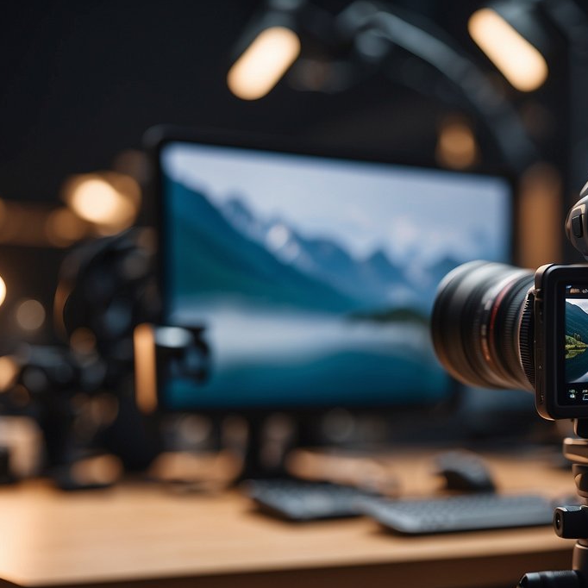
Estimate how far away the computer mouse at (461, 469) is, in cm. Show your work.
Opposite edges: (435, 472), (491, 473)
Actual span ~ 8.2 cm
Apparent span = sqrt((491 - 435)**2 + (473 - 472)**2) = 56 px
Focal length ~ 960 px
Distance = focal length * actual span / apparent span = 960 * 8.2 / 56 = 140.6 cm
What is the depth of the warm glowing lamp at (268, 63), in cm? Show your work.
Opposite edges: (292, 30), (236, 96)
Actual span ~ 17.2 cm
Apparent span = sqrt((292 - 236)**2 + (96 - 30)**2) = 87 px
Distance = focal length * actual span / apparent span = 960 * 17.2 / 87 = 189.8 cm
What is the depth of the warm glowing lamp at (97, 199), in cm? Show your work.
Opposite edges: (63, 200), (140, 200)
Actual span ~ 31.1 cm
Apparent span = 140 - 63 = 77 px
Distance = focal length * actual span / apparent span = 960 * 31.1 / 77 = 387.7 cm
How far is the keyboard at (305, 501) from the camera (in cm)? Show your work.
Opposite edges: (247, 495), (380, 495)
Actual span ~ 17.0 cm
Apparent span = 380 - 247 = 133 px
Distance = focal length * actual span / apparent span = 960 * 17.0 / 133 = 122.7 cm
